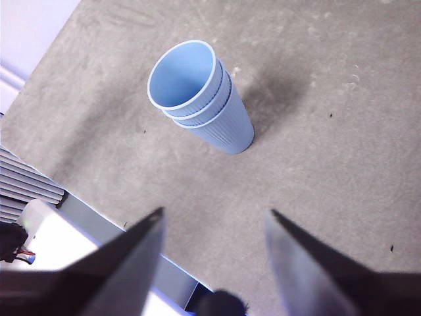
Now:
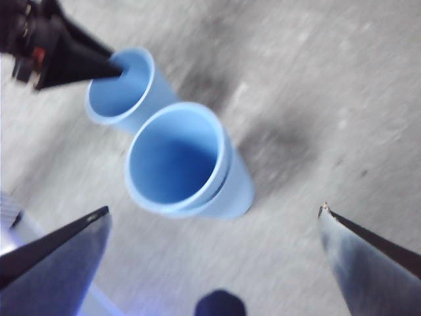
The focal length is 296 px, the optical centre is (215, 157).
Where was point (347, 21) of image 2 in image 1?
[312, 13]
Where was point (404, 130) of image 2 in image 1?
[357, 81]
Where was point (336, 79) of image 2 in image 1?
[306, 54]
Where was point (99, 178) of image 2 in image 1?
[127, 153]
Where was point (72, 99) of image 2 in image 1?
[100, 98]
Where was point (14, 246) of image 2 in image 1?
[58, 216]
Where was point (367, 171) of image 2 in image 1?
[332, 114]
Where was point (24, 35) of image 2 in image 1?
moved
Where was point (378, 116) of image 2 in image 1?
[338, 75]
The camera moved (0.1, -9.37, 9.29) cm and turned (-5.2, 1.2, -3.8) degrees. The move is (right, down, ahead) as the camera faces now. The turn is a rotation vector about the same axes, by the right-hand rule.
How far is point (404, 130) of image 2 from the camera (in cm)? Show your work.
In image 1: (357, 81)
Lens distortion: small
With the camera's turn undone = (357, 81) rotated by (5.2, -1.2, 3.8) degrees = (359, 62)
Disparity in y = 62 - 130 = -68 px
Pixels from centre = 62 - 157 = -95 px
Depth = (focal length × move down - pixels from centre × move ahead) / disparity = (296 × (-9.37) - (-95) × 9.29) / (-68) = (-2773.52 - (-882.55)) / (-68) = -1890.97 / (-68) = 27.8 cm
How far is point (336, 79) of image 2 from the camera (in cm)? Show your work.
In image 1: (306, 54)
Lens distortion: small
With the camera's turn undone = (306, 54) rotated by (5.2, -1.2, 3.8) degrees = (310, 30)
Disparity in y = 30 - 79 = -49 px
Pixels from centre = 30 - 157 = -127 px
Depth = (focal length × move down - pixels from centre × move ahead) / disparity = (296 × (-9.37) - (-127) × 9.29) / (-49) = (-2773.52 - (-1179.83)) / (-49) = -1593.69 / (-49) = 32.5 cm
